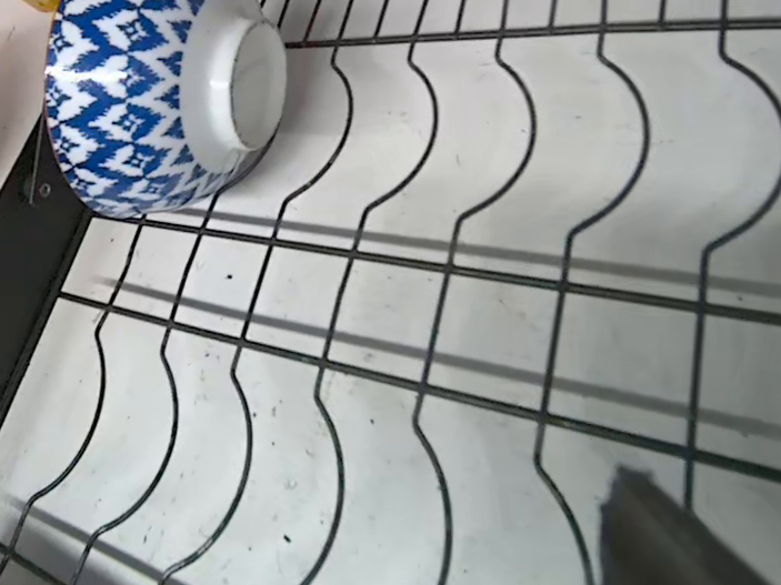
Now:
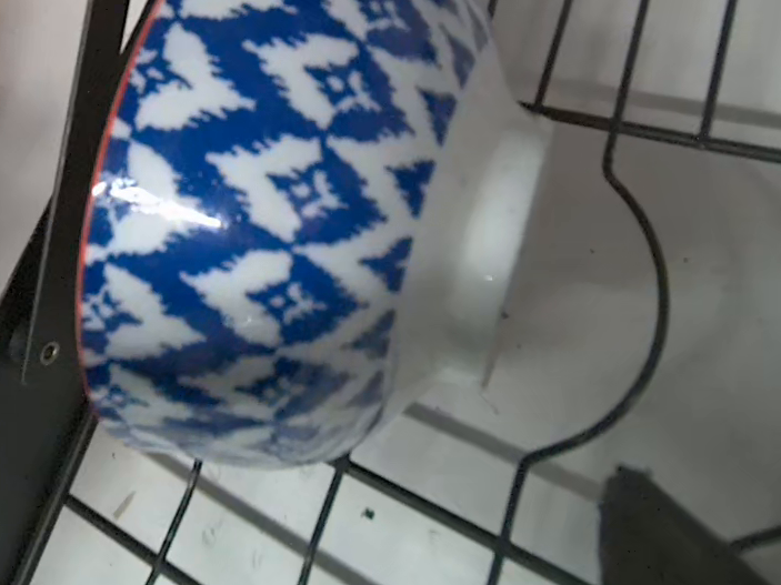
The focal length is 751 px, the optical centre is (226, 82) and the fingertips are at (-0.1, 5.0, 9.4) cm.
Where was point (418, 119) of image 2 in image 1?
[182, 3]
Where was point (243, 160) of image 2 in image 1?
[106, 20]
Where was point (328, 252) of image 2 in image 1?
[142, 54]
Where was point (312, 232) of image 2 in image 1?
[135, 46]
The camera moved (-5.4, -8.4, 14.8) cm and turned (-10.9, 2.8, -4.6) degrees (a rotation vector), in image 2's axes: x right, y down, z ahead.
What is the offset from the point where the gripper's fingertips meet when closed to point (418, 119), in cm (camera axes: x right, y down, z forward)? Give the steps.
Match in image 1: (182, 3)
Lens distortion: small
With the camera's turn undone = (182, 3) rotated by (10.9, -2.8, 4.6) degrees = (155, -152)
Disparity in y = -152 - 119 = -271 px
Pixels from centre = -152 - 82 = -234 px
Depth = (focal length * move down - pixels from centre * move ahead) / disparity = (751 * (-8.4) - (-234) * 14.8) / (-271) = (-6308.4 - (-3463.2)) / (-271) = -2845.2 / (-271) = 10.5 cm
Right of the camera = (x - centre x) * depth / focal length = (418 - 226) * 10.5 / 751 = 2.7 cm
Down from the camera = (y - centre y) * depth / focal length = (119 - 82) * 10.5 / 751 = 0.5 cm
From the fingertips = (right, down, depth) - fingertips = (2.7, 0.5, 10.5) - (-0.1, 5.0, 9.4) = (2.8, -4.5, 1.1) cm
Between the fingers? no
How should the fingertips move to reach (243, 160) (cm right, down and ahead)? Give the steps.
Match in image 1: (106, 20)
Lens distortion: small
With the camera's turn undone = (106, 20) rotated by (10.9, -2.8, 4.6) degrees = (74, -141)
Disparity in y = -141 - 160 = -301 px
Pixels from centre = -141 - 82 = -223 px
Depth = (focal length * move down - pixels from centre * move ahead) / disparity = (751 * (-8.4) - (-223) * 14.8) / (-301) = (-6308.4 - (-3300.4)) / (-301) = -3008 / (-301) = 10.0 cm
Right of the camera = (x - centre x) * depth / focal length = (243 - 226) * 10.0 / 751 = 0.2 cm
Down from the camera = (y - centre y) * depth / focal length = (160 - 82) * 10.0 / 751 = 1.0 cm
From the fingertips = (right, down, depth) - fingertips = (0.2, 1.0, 10.0) - (-0.1, 5.0, 9.4) = (0.3, -4.0, 0.6) cm
Between the fingers? no
